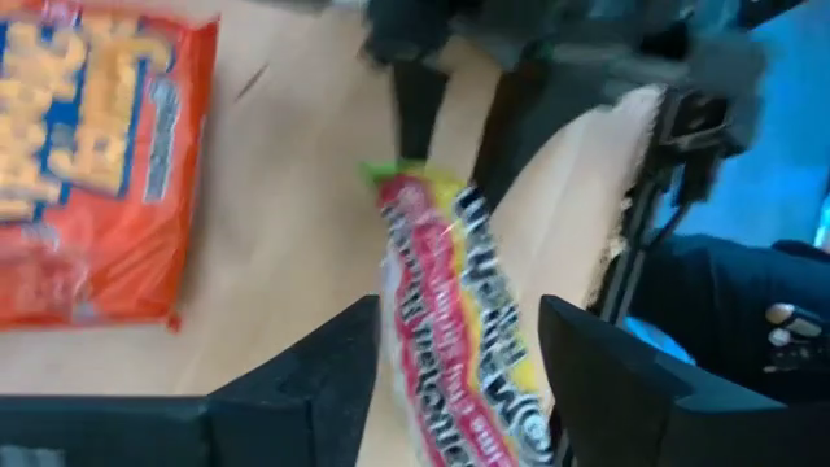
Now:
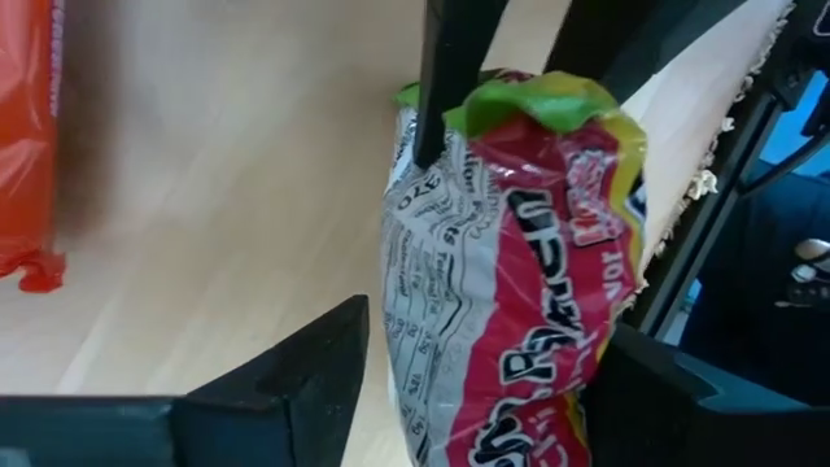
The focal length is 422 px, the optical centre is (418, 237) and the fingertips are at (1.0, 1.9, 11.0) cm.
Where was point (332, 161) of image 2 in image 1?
[341, 243]
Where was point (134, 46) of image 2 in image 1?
[224, 187]
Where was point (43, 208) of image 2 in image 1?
[175, 284]
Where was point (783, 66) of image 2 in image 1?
[653, 163]
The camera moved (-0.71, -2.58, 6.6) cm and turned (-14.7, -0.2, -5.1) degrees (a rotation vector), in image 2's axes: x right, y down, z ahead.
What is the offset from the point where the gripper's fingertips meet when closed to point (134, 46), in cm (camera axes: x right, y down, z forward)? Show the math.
In image 1: (224, 187)
Lens distortion: small
Corrected for the turn = (224, 187) rotated by (14.7, 0.2, 5.1) degrees = (222, 53)
Parallax in x = 222 - 134 = 88 px
Pixels from centre = 222 - 418 = -196 px
Depth = (focal length * move right - pixels from centre * move ahead) / parallax = (422 * (-0.71) - (-196) * 6.6) / 88 = (-299.62 - (-1293.6)) / 88 = 993.98 / 88 = 11.3 cm
Right of the camera: about -7.8 cm
Down from the camera: about -5.2 cm
From the fingertips = (right, down, depth) - fingertips = (-7.8, -5.2, 11.3) - (1.0, 1.9, 11.0) = (-8.8, -7.1, 0.3) cm
If I closed now, would that point be between the fingertips? no
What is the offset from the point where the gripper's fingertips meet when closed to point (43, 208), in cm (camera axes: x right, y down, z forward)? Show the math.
In image 1: (175, 284)
Lens distortion: small
Corrected for the turn = (175, 284) rotated by (14.7, 0.2, 5.1) degrees = (176, 153)
Parallax in x = 176 - 43 = 133 px
Pixels from centre = 176 - 418 = -242 px
Depth = (focal length * move right - pixels from centre * move ahead) / parallax = (422 * (-0.71) - (-242) * 6.6) / 133 = (-299.62 - (-1597.2)) / 133 = 1297.58 / 133 = 9.8 cm
Right of the camera = (x - centre x) * depth / focal length = (43 - 418) * 9.8 / 422 = -8.7 cm
Down from the camera = (y - centre y) * depth / focal length = (208 - 237) * 9.8 / 422 = -0.7 cm
From the fingertips = (right, down, depth) - fingertips = (-8.7, -0.7, 9.8) - (1.0, 1.9, 11.0) = (-9.7, -2.6, -1.2) cm
If I closed now, would that point be between the fingertips? no
